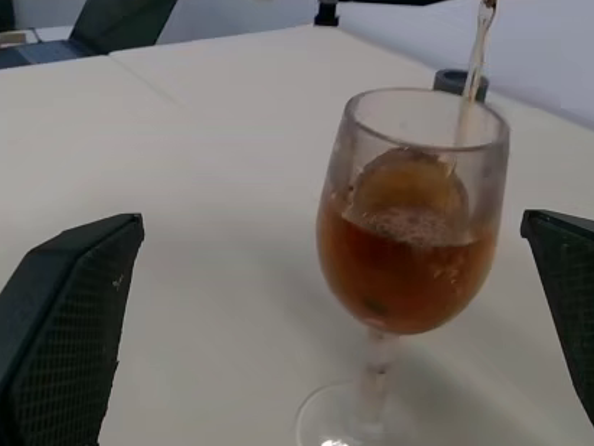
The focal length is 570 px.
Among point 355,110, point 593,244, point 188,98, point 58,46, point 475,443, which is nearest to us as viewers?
point 593,244

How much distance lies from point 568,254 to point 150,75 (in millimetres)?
690

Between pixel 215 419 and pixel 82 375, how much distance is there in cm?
24.0

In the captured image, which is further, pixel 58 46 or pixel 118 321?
pixel 58 46

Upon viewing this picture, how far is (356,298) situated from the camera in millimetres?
239

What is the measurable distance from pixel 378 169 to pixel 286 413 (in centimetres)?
15.7

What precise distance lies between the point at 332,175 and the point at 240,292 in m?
0.170

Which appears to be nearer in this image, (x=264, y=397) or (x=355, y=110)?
(x=355, y=110)

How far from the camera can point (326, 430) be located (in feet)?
0.985

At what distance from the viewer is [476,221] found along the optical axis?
0.734 feet

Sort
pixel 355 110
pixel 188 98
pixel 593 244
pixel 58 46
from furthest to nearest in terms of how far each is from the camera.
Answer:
pixel 58 46 → pixel 188 98 → pixel 355 110 → pixel 593 244

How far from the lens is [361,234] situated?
225mm

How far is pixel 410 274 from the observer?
0.735 ft

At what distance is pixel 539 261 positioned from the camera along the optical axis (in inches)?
4.01

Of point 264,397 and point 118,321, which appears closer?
point 118,321

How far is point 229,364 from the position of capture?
330 millimetres

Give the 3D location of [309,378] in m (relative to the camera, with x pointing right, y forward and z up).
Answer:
(0.007, 0.327, -0.087)

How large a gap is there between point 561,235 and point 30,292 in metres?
0.079

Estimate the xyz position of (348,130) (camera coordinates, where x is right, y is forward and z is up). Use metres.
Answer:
(0.020, 0.217, 0.036)

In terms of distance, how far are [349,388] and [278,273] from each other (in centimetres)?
10.3

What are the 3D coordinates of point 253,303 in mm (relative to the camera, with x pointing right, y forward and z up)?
(-29, 374, -52)

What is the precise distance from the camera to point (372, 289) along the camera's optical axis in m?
0.232

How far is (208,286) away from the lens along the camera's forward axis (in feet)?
1.257
